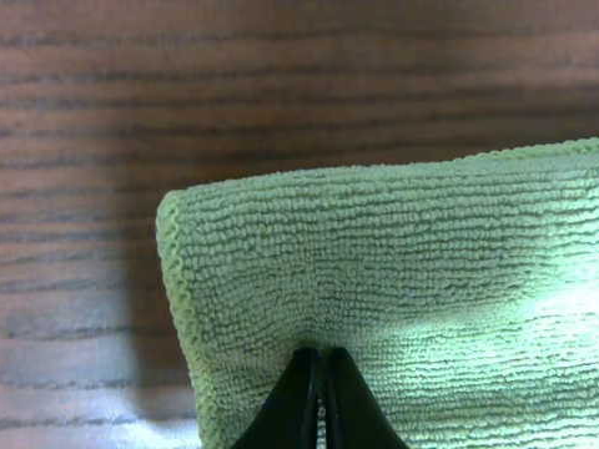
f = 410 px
Query: What's the camera's distance to the spot at pixel x=237, y=372?
a) 9 cm
b) 5 cm
c) 3 cm
Result: a)
Query: please estimate depth for the spot at pixel x=104, y=393
a) 17 cm
b) 29 cm
c) 10 cm
d) 6 cm
Result: c)
Query: Any idea how far the spot at pixel x=36, y=356 is from the spot at pixel x=237, y=372?
a) 3 cm
b) 5 cm
c) 11 cm
d) 7 cm
Result: b)
Query: The spot at pixel x=247, y=232: less than 4 cm from camera?
a) No
b) Yes
Result: a)
Query: Estimate the true distance between the spot at pixel x=247, y=232 and the spot at pixel x=53, y=175.
a) 2 cm
b) 13 cm
c) 7 cm
d) 4 cm
Result: d)
Query: Looking at this photo, what's the depth of the spot at pixel x=498, y=366?
a) 36 cm
b) 9 cm
c) 22 cm
d) 14 cm
Result: b)
